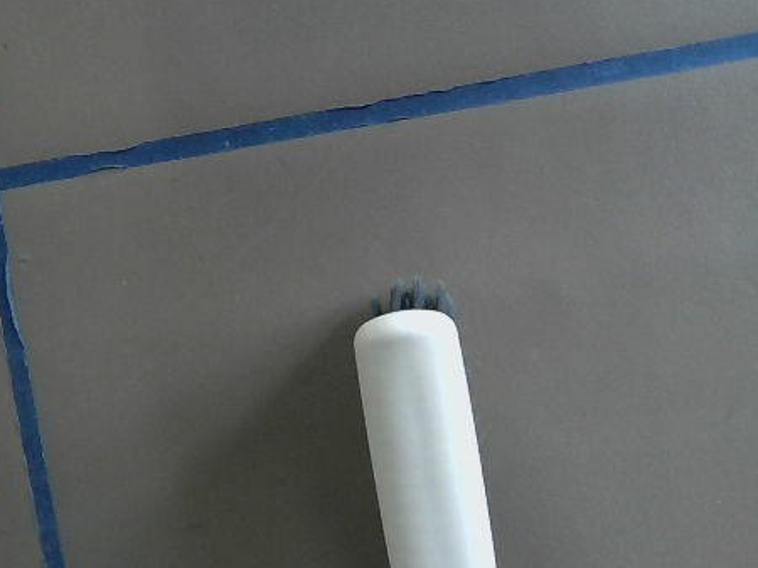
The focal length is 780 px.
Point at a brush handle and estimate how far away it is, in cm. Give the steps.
Position in the image: (411, 376)
Endpoints: (379, 504), (483, 487)
Size in pixels = √((483 − 379)² + (504 − 487)²) = 105 px
Actual size ≈ 3.9 cm
Distance from the camera = focal length × actual size / size in pixels = 780 × 3.9 / 105 = 29.0 cm
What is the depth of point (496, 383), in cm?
33.9
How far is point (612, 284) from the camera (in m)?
0.33
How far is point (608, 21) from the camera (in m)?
0.32
